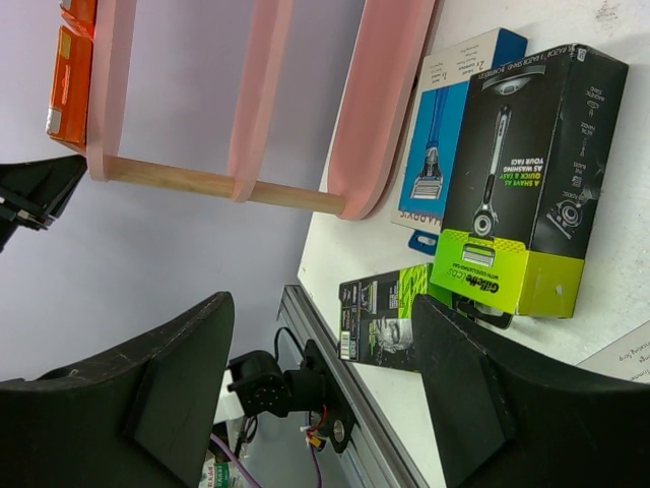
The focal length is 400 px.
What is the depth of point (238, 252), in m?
0.817
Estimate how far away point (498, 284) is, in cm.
28.6
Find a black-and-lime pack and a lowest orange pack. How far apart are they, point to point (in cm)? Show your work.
Black-and-lime pack: at (540, 116), depth: about 27.0 cm
Lowest orange pack: at (71, 86), depth: about 36.7 cm
Difference in the image plane: about 38.6 cm
Depth difference = 36.7 - 27.0 = 9.7 cm
Distance = sqrt(difference in the image plane^2 + depth difference^2) = sqrt(38.6^2 + 9.7^2) = 39.8 cm
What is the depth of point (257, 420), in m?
0.966
